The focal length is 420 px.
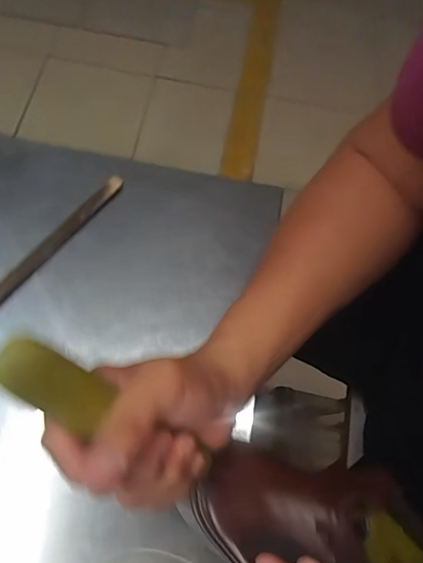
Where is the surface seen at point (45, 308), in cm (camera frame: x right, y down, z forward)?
(-15.2, 2.7, 36.7)

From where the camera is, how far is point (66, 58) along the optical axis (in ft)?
5.432

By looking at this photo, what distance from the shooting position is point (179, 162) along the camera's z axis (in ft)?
5.614

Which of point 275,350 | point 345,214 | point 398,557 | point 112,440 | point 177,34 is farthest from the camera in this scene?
point 177,34

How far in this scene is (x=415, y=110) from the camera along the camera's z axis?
31.0 cm

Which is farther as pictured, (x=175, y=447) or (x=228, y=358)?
(x=228, y=358)

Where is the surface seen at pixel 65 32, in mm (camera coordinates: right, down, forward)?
(-555, -876, 1744)

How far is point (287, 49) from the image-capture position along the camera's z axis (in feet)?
6.201

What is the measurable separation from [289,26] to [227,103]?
46.2 cm

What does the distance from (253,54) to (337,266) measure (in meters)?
1.767

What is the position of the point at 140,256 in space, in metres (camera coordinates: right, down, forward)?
(-0.070, -0.018, 0.409)

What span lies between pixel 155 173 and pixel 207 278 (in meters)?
0.121

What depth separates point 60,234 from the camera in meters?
0.397

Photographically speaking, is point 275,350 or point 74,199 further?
point 74,199

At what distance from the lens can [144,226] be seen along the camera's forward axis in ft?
1.379

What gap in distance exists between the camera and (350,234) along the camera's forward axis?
332mm

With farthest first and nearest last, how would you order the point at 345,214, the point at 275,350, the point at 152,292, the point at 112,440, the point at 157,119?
the point at 157,119 > the point at 152,292 > the point at 345,214 > the point at 275,350 > the point at 112,440

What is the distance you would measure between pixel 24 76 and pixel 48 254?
5.573ft

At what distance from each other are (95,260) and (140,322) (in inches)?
2.86

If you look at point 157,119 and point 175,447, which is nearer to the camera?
point 175,447

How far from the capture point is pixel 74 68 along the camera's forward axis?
5.404 ft

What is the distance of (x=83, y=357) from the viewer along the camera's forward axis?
365mm

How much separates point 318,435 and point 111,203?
0.913 m
